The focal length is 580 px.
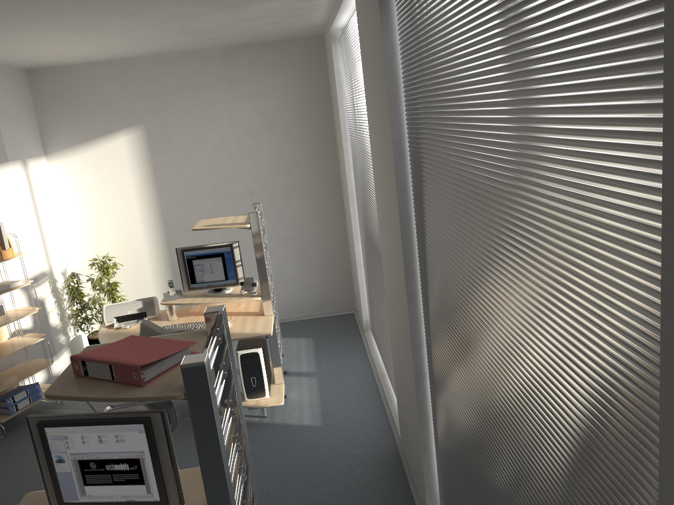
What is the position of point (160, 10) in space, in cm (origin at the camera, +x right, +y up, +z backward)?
(-114, 157, -378)

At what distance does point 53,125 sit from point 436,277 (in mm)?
5030

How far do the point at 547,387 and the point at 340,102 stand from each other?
14.2ft

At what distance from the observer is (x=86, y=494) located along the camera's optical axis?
2100 millimetres

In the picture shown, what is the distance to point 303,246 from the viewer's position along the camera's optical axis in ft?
21.1

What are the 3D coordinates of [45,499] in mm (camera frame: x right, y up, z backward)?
(-1146, -970, -2292)

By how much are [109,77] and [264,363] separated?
11.3 feet

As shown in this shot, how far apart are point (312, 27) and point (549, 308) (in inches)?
181

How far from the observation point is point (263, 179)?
623 centimetres

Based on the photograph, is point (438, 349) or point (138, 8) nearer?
point (438, 349)

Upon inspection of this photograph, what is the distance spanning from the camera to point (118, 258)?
20.7 feet

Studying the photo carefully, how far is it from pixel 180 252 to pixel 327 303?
2.27 meters

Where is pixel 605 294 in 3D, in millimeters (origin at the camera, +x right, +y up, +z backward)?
(475, -74, -1033)

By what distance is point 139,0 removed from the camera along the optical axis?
3429 millimetres

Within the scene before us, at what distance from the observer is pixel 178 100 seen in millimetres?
5983

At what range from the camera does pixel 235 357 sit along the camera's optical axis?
227 inches

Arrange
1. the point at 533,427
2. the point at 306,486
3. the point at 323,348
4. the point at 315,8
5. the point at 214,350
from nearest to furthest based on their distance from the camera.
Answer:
the point at 533,427
the point at 214,350
the point at 306,486
the point at 315,8
the point at 323,348

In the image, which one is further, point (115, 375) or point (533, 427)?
point (115, 375)

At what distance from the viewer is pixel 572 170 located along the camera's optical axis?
3.62ft

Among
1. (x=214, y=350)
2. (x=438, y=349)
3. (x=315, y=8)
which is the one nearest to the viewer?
(x=214, y=350)

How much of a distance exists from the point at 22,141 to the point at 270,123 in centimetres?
238

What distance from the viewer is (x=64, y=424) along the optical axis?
203 centimetres

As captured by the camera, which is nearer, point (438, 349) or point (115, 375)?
point (115, 375)
